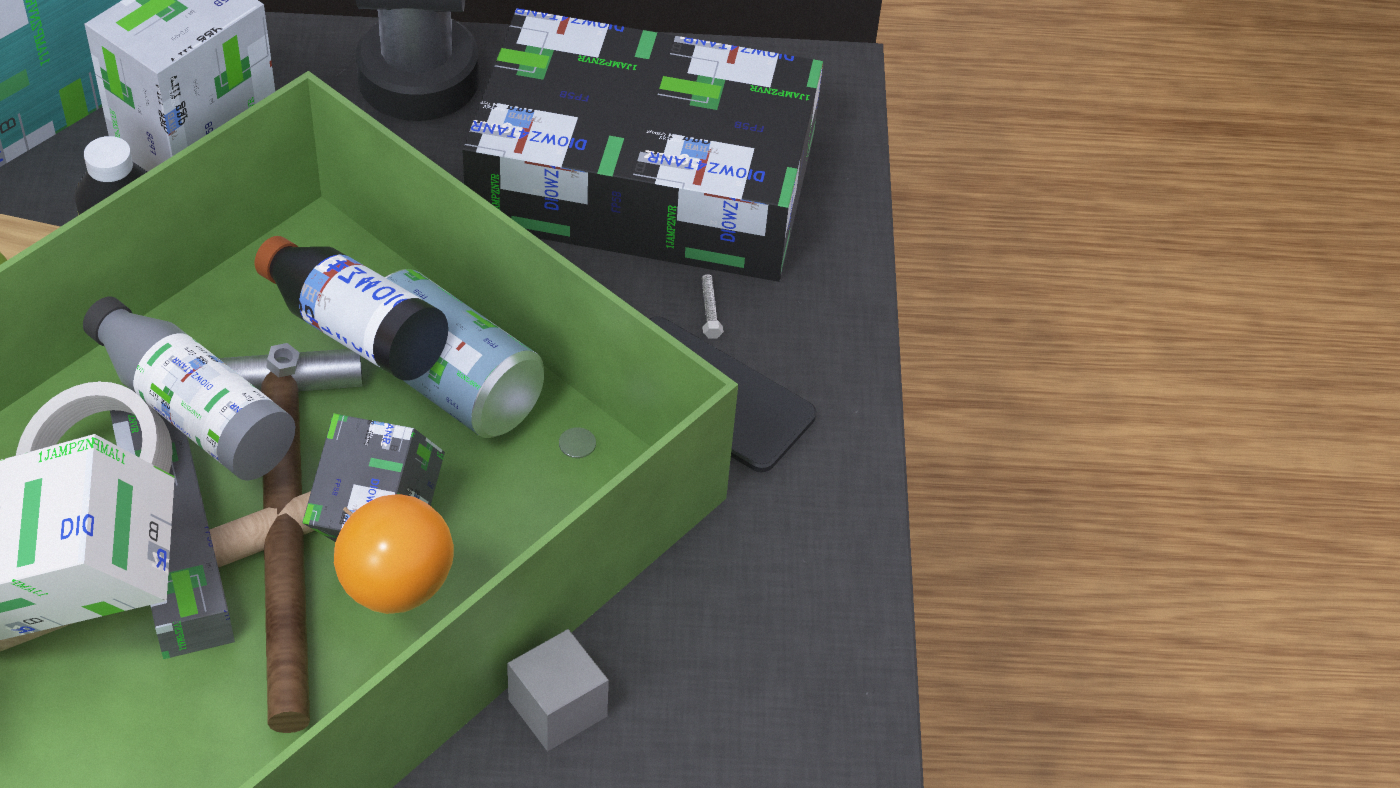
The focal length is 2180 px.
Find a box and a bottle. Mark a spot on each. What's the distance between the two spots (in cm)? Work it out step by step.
Box: at (645, 142), depth ≈ 154.7 cm
Bottle: at (193, 389), depth ≈ 135.0 cm
Gap in the image plane ≈ 32.6 cm
Depth gap = 154.7 - 135.0 = 19.7 cm
Distance = sqrt(gap in the image plane^2 + depth gap^2) = sqrt(32.6^2 + 19.7^2) = 38.1 cm
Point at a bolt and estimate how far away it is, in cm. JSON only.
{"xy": [710, 309], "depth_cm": 154.2}
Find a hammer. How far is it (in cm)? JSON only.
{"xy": [289, 532], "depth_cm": 138.1}
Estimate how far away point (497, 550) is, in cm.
141.1
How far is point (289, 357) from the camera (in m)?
1.465
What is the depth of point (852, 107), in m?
1.695
